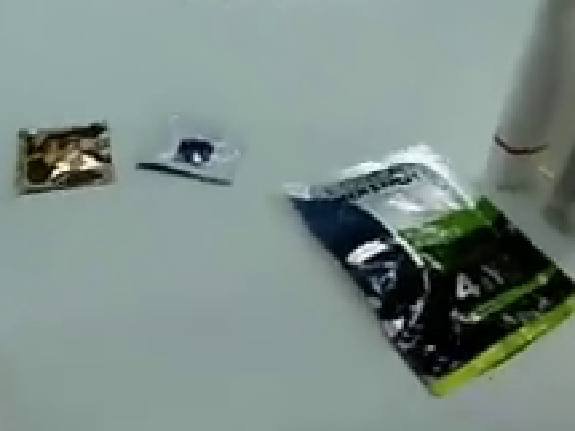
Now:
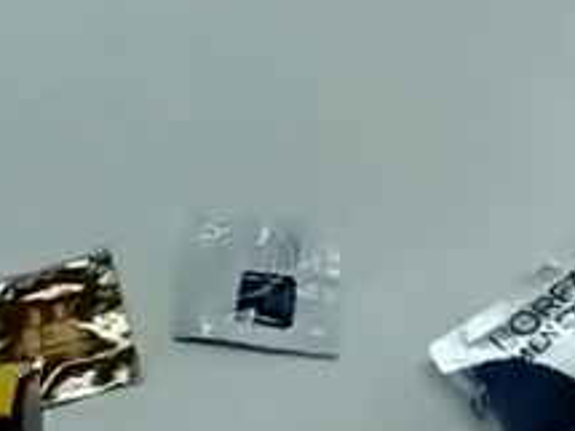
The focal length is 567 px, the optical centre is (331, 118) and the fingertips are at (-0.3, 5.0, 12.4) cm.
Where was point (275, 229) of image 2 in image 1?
[210, 123]
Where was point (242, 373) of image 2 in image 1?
[172, 185]
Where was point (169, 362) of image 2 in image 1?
[131, 175]
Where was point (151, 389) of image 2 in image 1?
[117, 186]
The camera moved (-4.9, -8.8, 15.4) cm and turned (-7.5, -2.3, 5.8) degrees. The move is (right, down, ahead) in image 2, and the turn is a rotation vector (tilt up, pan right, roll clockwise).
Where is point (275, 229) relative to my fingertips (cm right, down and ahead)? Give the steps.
Match in image 1: (210, 123)
Lens distortion: small
Without the rotation = (210, 123) rotated by (7.5, 2.3, -5.8) degrees = (230, 60)
Disparity in y = 60 - 229 = -169 px
Pixels from centre = 60 - 118 = -58 px
Depth = (focal length × move down - pixels from centre × move ahead) / disparity = (567 × (-8.8) - (-58) × 15.4) / (-169) = (-4989.6 - (-893.2)) / (-169) = -4096.4 / (-169) = 24.2 cm
Right of the camera = (x - centre x) × depth / focal length = (275 - 331) × 24.2 / 567 = -2.4 cm
Down from the camera = (y - centre y) × depth / focal length = (229 - 118) × 24.2 / 567 = 4.7 cm
Offset = (right, down, depth) - fingertips = (-2.4, 4.7, 24.2) - (-0.3, 5.0, 12.4) = (-2.1, -0.3, 11.8) cm
Is that point where the fingertips would close? no
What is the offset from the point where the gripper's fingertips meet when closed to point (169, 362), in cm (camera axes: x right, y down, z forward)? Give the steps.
Match in image 1: (131, 175)
Lens distortion: too large to triangulate
Depth by eye ≈ 19.1 cm
Right of the camera ≈ -6.0 cm
Down from the camera ≈ 9.1 cm
Offset = (right, down, depth) - fingertips = (-6.0, 9.1, 19.1) - (-0.3, 5.0, 12.4) = (-5.7, 4.1, 6.7) cm
Is that point where the fingertips would close? no
